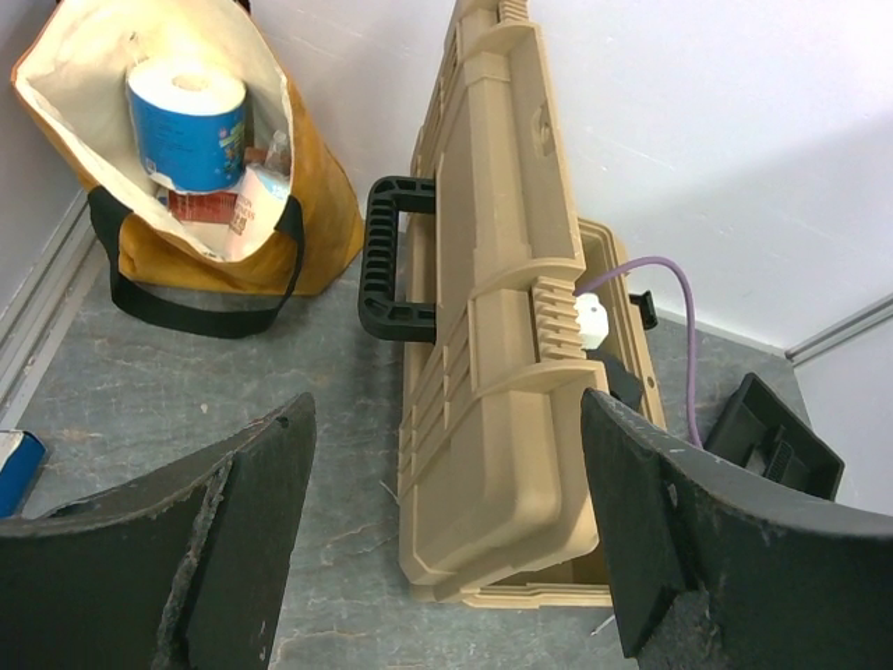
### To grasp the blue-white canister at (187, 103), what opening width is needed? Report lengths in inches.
4.3in

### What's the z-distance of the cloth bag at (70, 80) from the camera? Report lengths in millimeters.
481mm

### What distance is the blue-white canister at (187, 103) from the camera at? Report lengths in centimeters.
55.1cm

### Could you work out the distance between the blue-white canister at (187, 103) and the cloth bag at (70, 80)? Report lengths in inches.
3.9in

